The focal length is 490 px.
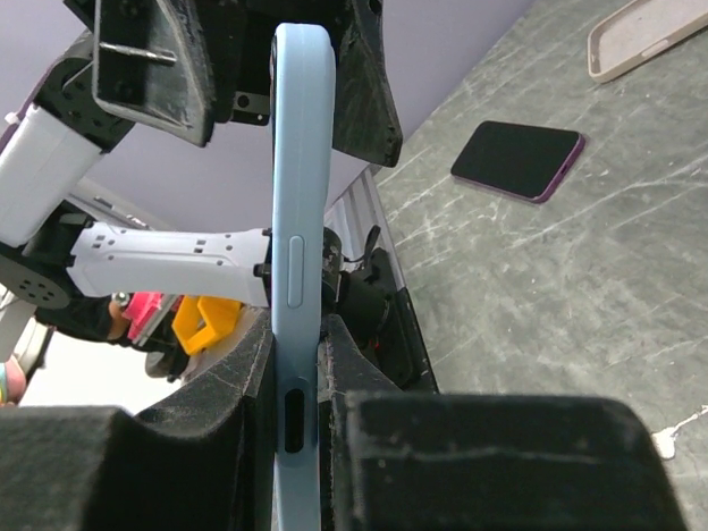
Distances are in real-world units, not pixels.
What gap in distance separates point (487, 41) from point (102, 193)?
1.959 ft

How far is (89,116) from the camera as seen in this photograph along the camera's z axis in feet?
1.041

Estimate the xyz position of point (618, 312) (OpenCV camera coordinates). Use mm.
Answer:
(177, 32, 340)

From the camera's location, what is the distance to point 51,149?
1.144ft

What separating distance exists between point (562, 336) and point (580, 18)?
0.358m

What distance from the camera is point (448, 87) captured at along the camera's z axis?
0.684m

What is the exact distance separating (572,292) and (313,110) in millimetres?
321

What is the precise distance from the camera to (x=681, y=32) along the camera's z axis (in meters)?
0.399

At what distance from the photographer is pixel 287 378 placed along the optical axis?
118mm

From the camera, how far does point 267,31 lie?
224mm

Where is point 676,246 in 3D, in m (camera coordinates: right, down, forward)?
(0.209, -0.012, 0.330)

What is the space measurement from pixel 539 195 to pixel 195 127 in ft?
1.161

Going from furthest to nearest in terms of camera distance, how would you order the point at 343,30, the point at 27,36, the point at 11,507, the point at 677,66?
the point at 27,36 > the point at 677,66 > the point at 343,30 > the point at 11,507

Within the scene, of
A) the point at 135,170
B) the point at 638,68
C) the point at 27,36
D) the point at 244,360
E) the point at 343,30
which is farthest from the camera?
the point at 135,170

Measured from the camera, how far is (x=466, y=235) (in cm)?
50.2

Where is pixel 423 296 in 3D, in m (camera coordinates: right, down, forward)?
(0.070, 0.032, 0.508)

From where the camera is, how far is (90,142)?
340mm

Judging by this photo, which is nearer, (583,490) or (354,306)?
(583,490)

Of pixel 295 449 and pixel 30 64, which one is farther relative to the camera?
pixel 30 64

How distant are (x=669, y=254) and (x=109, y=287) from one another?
473 millimetres

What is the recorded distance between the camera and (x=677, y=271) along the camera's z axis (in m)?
0.321

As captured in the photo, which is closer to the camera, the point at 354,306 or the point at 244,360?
the point at 244,360
